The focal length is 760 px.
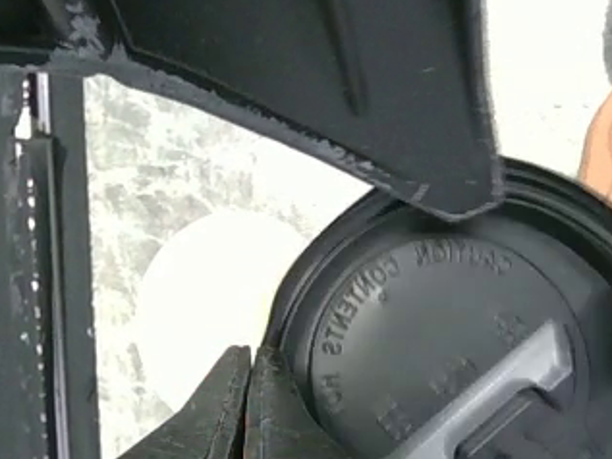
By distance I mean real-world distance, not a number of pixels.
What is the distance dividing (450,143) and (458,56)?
0.051ft

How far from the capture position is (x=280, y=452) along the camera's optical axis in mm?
91

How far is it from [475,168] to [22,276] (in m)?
0.381

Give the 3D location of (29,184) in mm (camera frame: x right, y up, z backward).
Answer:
(-170, 28, -463)

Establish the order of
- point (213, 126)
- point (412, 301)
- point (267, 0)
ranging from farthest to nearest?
point (213, 126)
point (412, 301)
point (267, 0)

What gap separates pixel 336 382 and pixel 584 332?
0.166 ft

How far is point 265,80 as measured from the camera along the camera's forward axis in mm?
123

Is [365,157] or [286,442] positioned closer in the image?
[286,442]

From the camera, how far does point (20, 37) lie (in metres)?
0.106

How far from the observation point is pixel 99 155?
0.450 metres

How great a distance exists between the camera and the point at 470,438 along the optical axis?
0.482 ft

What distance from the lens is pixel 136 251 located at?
43.7cm

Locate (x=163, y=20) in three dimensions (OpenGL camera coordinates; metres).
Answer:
(-0.021, 0.031, -0.115)

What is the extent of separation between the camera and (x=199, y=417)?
0.342ft

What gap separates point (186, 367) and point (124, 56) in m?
0.214

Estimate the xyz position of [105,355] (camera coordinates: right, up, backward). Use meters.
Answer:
(-0.118, -0.074, -0.438)

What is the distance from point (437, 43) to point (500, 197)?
3.6 centimetres

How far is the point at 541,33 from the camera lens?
37.8 centimetres

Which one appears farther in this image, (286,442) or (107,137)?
(107,137)

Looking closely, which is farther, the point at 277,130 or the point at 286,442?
the point at 277,130

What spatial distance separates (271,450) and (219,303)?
0.728 feet

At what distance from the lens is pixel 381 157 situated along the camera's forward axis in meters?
0.135

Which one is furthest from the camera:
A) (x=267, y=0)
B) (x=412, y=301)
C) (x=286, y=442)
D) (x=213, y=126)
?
(x=213, y=126)
